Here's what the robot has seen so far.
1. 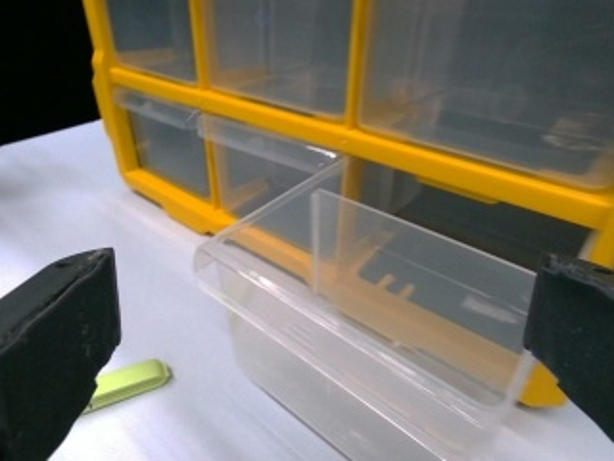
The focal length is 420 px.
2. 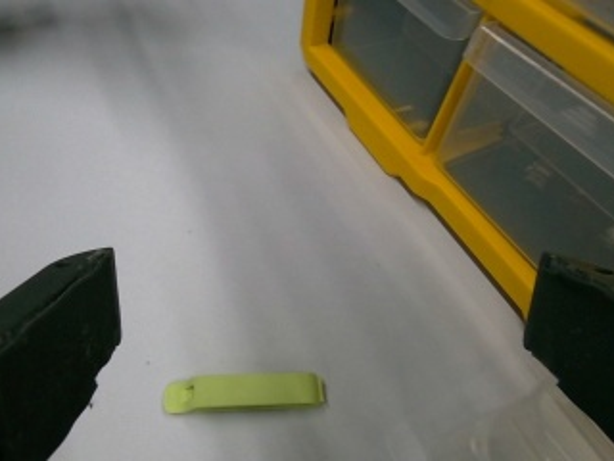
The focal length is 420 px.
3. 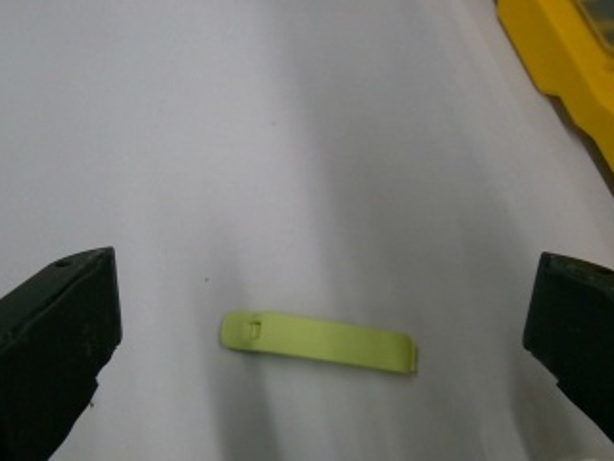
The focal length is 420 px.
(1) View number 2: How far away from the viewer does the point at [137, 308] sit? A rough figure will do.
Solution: 197 mm
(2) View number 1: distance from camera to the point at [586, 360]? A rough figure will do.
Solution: 79 mm
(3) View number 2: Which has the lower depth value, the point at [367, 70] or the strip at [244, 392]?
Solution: The strip at [244, 392]
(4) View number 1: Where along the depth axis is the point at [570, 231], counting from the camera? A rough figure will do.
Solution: 181 mm
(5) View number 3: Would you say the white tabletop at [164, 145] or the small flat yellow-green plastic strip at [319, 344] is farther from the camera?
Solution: The white tabletop
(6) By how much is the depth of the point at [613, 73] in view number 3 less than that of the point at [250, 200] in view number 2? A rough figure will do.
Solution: 66 mm
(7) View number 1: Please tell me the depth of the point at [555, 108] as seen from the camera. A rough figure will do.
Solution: 163 mm
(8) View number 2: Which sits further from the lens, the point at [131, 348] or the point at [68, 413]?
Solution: The point at [131, 348]
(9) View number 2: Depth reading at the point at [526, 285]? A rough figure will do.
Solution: 203 mm
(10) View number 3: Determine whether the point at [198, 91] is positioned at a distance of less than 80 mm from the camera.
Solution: No
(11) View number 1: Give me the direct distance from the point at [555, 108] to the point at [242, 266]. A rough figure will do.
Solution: 132 mm
